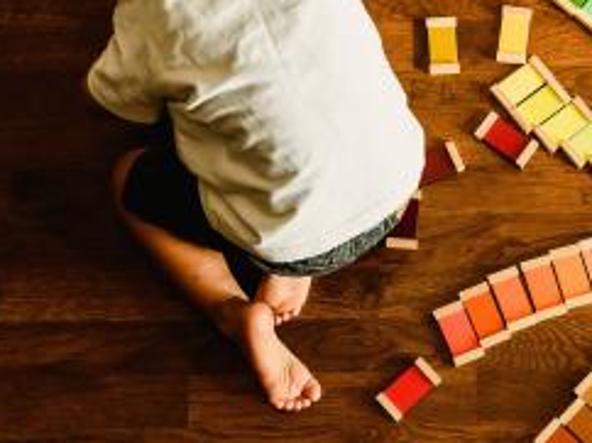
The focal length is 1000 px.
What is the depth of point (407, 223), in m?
1.503
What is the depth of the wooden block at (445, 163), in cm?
153.7
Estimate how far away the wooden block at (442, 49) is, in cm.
156.3
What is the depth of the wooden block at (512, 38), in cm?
157.2
